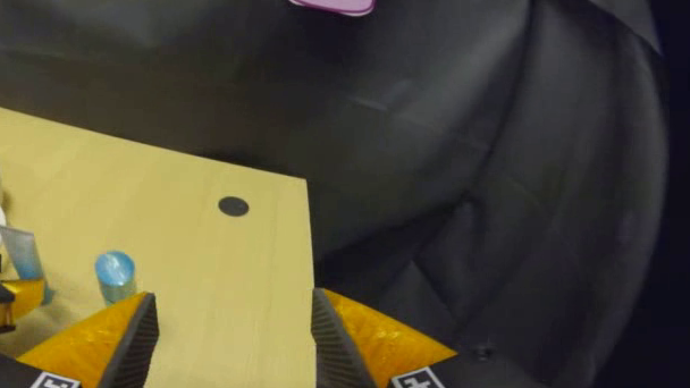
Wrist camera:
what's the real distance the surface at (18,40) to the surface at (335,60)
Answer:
I'd say 27.0 inches.
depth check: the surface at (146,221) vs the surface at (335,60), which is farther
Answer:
The surface at (335,60), by depth.
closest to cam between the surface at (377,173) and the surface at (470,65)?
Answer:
Should be the surface at (470,65).
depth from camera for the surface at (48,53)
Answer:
Around 21.0 inches.
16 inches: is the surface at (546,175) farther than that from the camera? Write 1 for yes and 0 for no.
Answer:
1
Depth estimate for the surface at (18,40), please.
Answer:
Maybe 19.6 inches.
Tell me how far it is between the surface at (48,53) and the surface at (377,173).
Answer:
Roughly 30.6 inches in a straight line.
